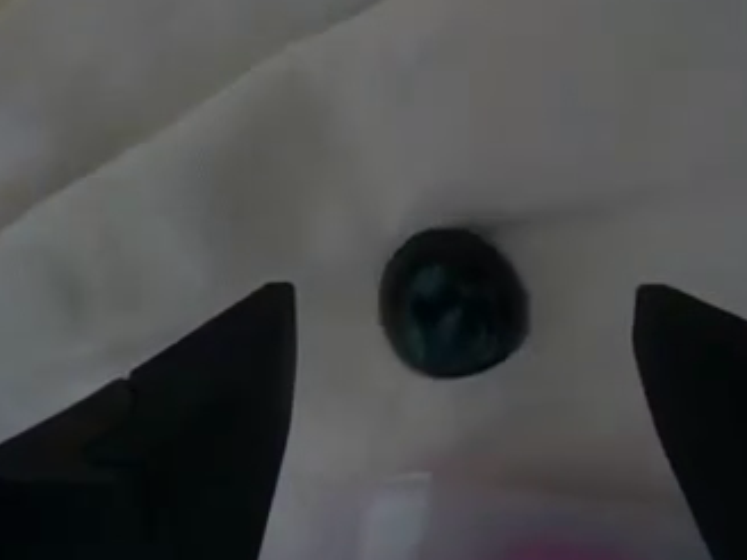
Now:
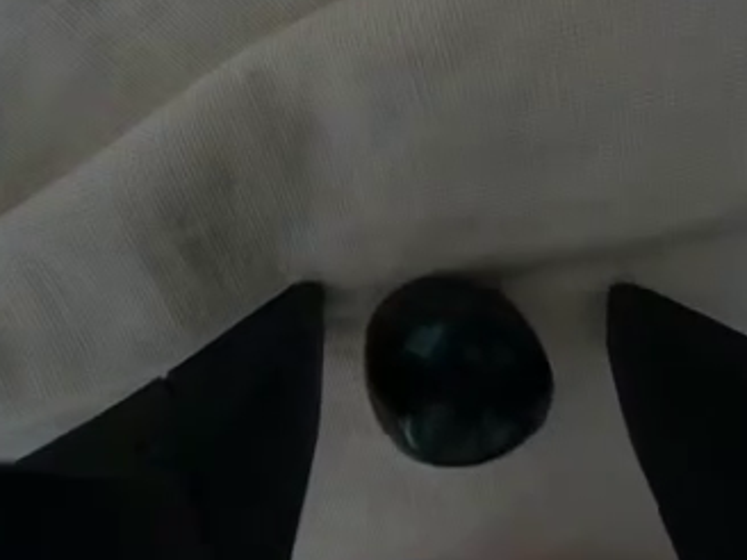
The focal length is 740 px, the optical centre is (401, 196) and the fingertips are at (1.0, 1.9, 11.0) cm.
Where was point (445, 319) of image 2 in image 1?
[444, 262]
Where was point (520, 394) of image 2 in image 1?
[504, 321]
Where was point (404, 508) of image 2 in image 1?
[404, 416]
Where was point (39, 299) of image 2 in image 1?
[104, 247]
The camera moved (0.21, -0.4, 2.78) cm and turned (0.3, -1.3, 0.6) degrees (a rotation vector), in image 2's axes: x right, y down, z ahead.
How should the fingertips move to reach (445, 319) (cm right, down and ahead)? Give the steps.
Match in image 1: (444, 262)
Lens distortion: small
Without the rotation = (444, 262) rotated by (-0.3, 1.3, -0.6) degrees = (462, 265)
Parallax in y = 265 − 319 = -54 px
Pixels from centre = 265 − 196 = 69 px
Depth = (focal length × move down − pixels from centre × move ahead) / parallax = (740 × (-0.4) − 69 × 2.78) / (-54) = (-296 − 191.82) / (-54) = -487.82 / (-54) = 9.0 cm
Right of the camera = (x − centre x) × depth / focal length = (445 − 401) × 9.0 / 740 = 0.5 cm
Down from the camera = (y − centre y) × depth / focal length = (319 − 196) × 9.0 / 740 = 1.5 cm
From the fingertips = (right, down, depth) − fingertips = (0.5, 1.5, 9.0) − (1.0, 1.9, 11.0) = (-0.5, -0.4, -2.0) cm
Between the fingers? maybe
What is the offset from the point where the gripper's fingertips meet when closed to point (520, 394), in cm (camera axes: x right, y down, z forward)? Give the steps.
Match in image 1: (504, 321)
Lens distortion: small
Without the rotation = (504, 321) rotated by (-0.3, 1.3, -0.6) degrees = (523, 324)
Parallax in y = 324 − 394 = -70 px
Pixels from centre = 324 − 196 = 128 px
Depth = (focal length × move down − pixels from centre × move ahead) / parallax = (740 × (-0.4) − 128 × 2.78) / (-70) = (-296 − 355.84) / (-70) = -651.84 / (-70) = 9.3 cm
Right of the camera = (x − centre x) × depth / focal length = (520 − 401) × 9.3 / 740 = 1.5 cm
Down from the camera = (y − centre y) × depth / focal length = (394 − 196) × 9.3 / 740 = 2.5 cm
From the fingertips = (right, down, depth) − fingertips = (1.5, 2.5, 9.3) − (1.0, 1.9, 11.0) = (0.5, 0.6, -1.7) cm
Between the fingers? yes
